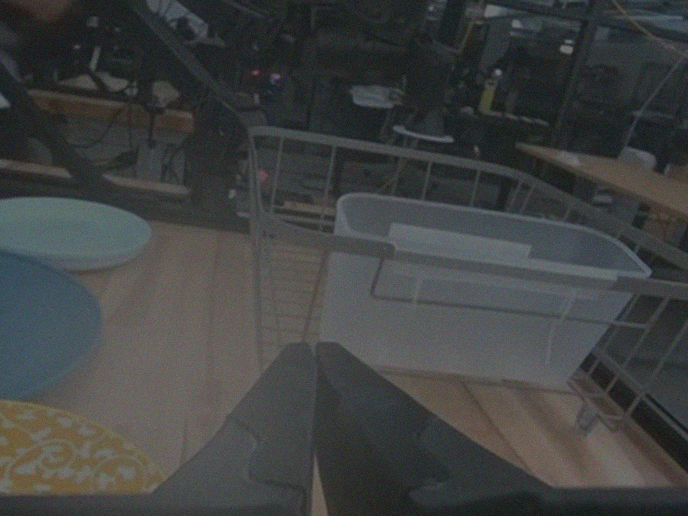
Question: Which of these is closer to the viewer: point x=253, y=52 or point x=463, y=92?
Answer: point x=253, y=52

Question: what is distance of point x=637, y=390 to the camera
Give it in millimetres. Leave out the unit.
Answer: 474

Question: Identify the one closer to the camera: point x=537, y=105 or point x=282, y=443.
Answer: point x=282, y=443

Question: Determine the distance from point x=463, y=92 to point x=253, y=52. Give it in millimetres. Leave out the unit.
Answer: 3997

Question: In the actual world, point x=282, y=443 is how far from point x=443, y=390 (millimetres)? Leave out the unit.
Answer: 430

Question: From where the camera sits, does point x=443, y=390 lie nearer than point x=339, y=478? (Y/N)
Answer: N.

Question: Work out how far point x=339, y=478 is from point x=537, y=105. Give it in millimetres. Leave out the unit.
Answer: 4899

